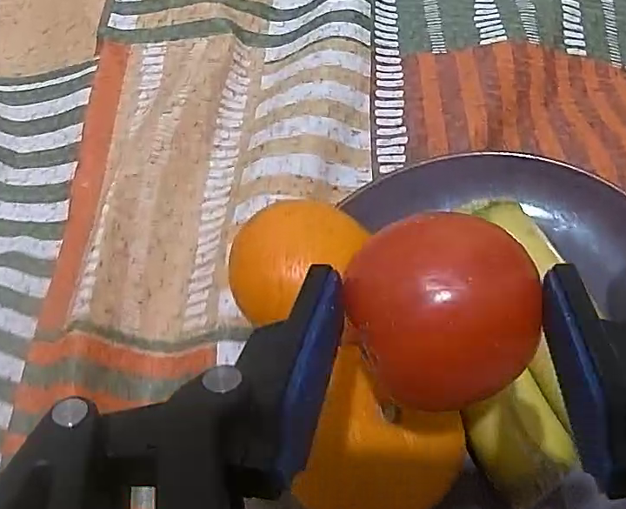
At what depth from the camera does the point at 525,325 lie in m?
0.111

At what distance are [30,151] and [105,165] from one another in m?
0.066

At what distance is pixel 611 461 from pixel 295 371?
54mm

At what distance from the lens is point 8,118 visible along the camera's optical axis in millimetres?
312

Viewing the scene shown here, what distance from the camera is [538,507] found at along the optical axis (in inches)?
7.17

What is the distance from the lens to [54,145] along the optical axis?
0.987 feet

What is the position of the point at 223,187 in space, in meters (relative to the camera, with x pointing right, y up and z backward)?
(-0.048, 0.034, -0.282)

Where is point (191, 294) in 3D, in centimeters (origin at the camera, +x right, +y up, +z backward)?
(-5.8, -2.0, -25.3)

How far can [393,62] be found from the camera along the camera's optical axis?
313mm

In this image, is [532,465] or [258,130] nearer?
[532,465]

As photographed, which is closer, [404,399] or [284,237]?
[404,399]

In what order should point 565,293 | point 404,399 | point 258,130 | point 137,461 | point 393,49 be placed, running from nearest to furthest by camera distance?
point 137,461, point 565,293, point 404,399, point 258,130, point 393,49

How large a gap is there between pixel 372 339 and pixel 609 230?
164 millimetres

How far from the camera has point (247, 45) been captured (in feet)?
1.071

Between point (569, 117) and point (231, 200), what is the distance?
20.4 centimetres

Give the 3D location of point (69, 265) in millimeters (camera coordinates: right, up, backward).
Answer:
(-129, -12, -264)

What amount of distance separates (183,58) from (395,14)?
0.145m

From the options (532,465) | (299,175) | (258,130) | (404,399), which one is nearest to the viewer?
(404,399)

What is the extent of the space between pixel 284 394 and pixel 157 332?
17.3 cm

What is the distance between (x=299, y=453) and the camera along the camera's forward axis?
0.286ft

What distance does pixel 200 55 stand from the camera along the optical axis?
0.312 m

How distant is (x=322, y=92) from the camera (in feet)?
0.934

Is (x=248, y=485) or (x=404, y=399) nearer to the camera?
(x=248, y=485)
